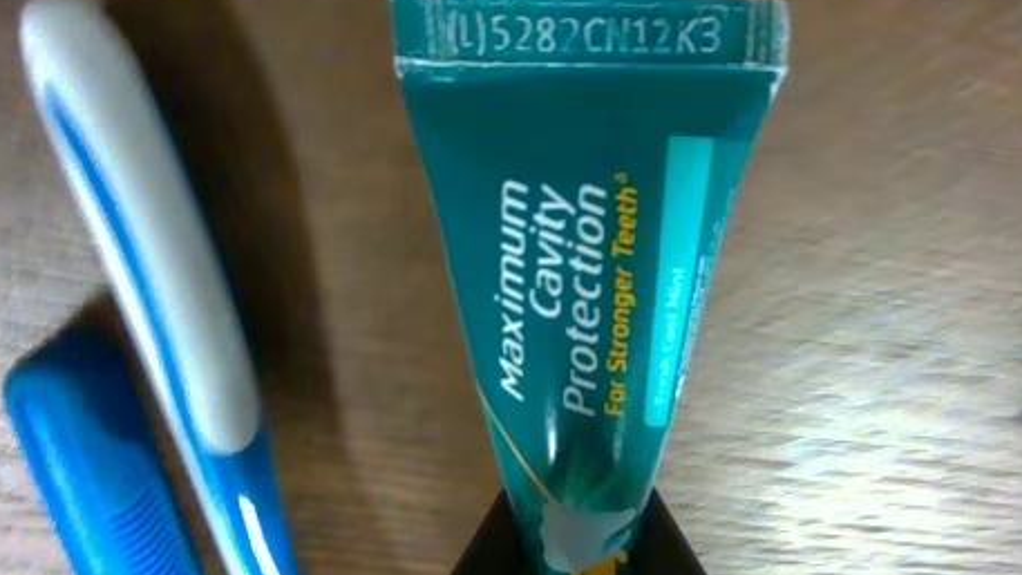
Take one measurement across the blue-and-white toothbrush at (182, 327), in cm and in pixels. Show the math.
True size ≈ 1.1 cm
Opposite edges: (137, 346), (234, 307)
Size in the image = √((234 - 137)² + (346 - 307)²) = 105 px
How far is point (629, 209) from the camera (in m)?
0.060
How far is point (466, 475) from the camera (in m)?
0.099
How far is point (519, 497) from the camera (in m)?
0.071
